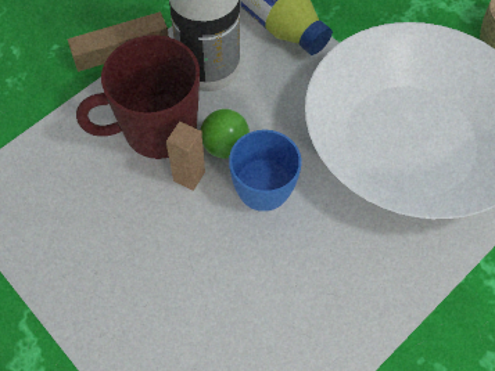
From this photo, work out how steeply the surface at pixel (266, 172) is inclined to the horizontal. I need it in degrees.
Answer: 0 deg
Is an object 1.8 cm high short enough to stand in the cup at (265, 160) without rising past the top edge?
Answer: yes
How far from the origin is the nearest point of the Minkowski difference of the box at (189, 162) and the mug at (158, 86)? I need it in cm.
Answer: 0.5 cm
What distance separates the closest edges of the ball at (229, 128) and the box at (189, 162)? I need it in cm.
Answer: 1.0 cm
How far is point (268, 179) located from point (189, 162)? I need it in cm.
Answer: 7.7 cm
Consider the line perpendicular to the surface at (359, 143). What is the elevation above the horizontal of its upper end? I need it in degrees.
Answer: 90 deg
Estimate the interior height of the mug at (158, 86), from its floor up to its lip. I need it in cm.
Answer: 7.4 cm
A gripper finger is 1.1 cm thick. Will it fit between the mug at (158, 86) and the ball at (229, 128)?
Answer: no
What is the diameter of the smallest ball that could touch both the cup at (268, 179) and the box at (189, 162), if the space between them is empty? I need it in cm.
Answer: 2.4 cm
